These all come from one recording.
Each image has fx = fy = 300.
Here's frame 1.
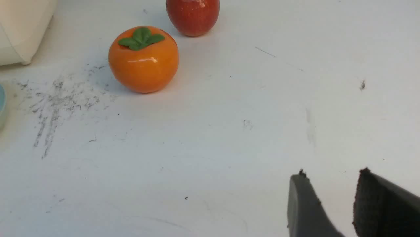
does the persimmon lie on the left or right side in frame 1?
Left
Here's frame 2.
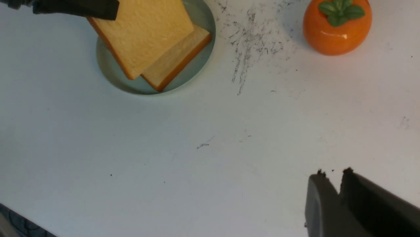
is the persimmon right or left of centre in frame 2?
Right
